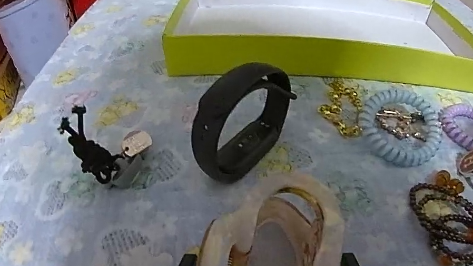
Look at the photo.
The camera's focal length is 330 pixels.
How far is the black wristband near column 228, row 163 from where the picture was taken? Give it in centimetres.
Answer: 15.9
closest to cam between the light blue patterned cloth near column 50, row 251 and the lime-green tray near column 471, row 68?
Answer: light blue patterned cloth
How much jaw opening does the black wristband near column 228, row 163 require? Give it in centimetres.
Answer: 5.9
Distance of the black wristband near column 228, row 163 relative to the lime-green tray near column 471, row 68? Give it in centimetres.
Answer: 21.2
